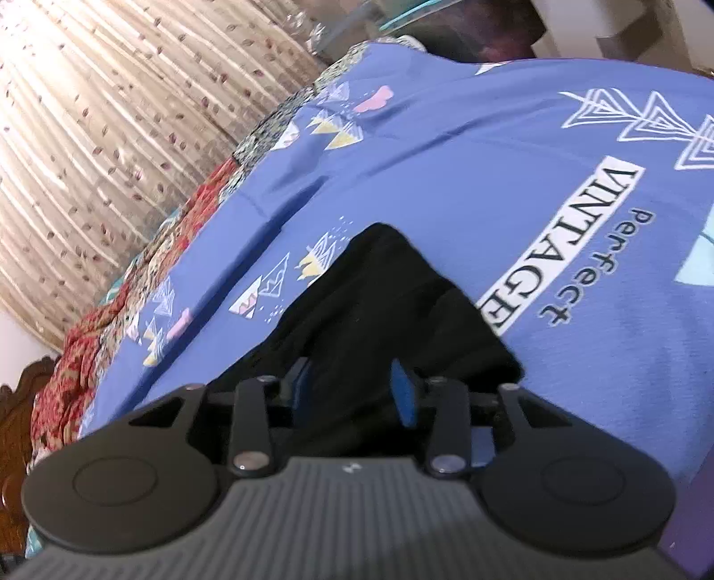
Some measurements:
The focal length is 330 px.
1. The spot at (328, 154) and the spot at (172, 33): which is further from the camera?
the spot at (172, 33)
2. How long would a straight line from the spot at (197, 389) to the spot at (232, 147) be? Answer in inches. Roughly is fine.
47 in
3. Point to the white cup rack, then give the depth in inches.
I'd need a view that shows the white cup rack, and this one doesn't.
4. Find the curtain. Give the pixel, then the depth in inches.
(112, 112), 33 in
